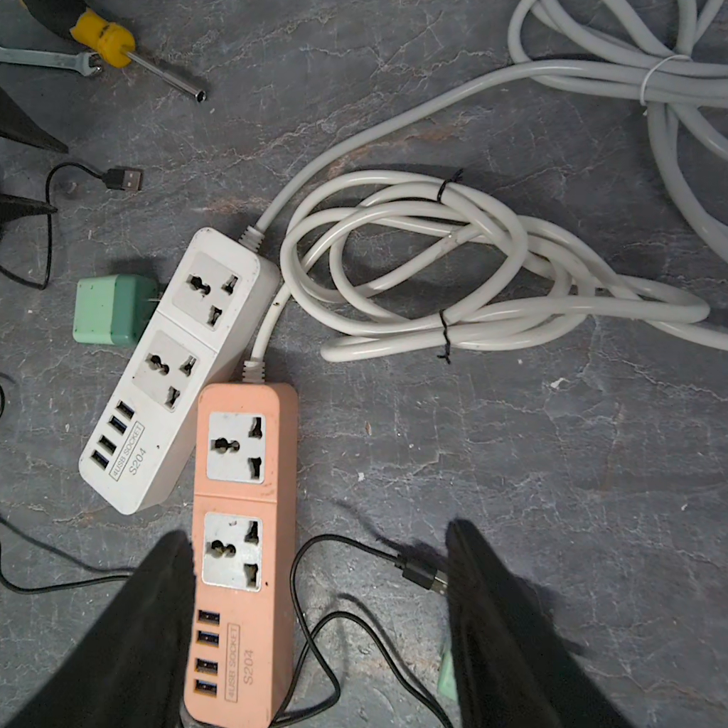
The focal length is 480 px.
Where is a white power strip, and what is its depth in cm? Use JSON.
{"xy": [175, 359], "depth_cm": 27.5}
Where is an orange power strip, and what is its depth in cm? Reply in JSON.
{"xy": [244, 478], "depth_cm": 25.4}
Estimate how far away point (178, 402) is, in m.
0.271
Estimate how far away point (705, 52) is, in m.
0.246
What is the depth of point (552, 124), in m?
0.263
